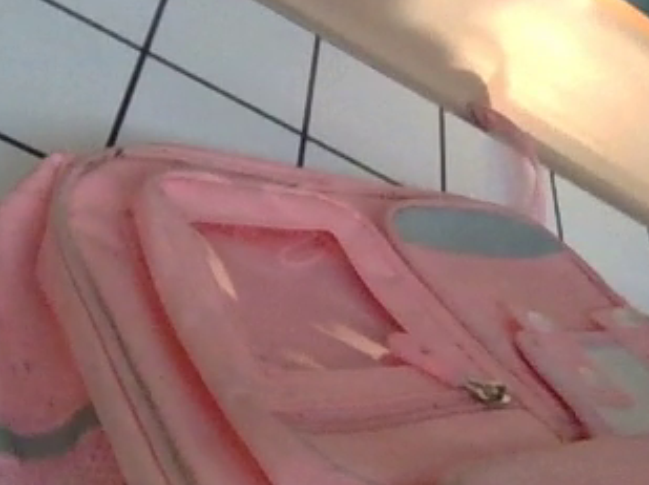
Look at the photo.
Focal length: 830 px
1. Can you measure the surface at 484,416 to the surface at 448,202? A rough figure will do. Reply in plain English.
The vector from the surface at 484,416 to the surface at 448,202 has a length of 16 cm.
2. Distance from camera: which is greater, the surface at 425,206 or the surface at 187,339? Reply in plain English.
As for the surface at 425,206 and the surface at 187,339, the farther away is the surface at 425,206.
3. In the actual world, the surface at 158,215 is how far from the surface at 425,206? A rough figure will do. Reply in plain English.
The surface at 158,215 and the surface at 425,206 sit about 17 cm from each other.
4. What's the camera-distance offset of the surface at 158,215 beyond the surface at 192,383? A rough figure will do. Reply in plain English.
The camera's distance to the surface at 158,215 is greater than its distance to the surface at 192,383 by 5 cm.
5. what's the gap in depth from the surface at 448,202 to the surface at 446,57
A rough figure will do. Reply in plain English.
Depth-wise, the surface at 446,57 exceeds the surface at 448,202 by 15 cm.
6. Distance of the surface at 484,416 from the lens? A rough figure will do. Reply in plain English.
The distance between the lens and the surface at 484,416 is 30 cm.
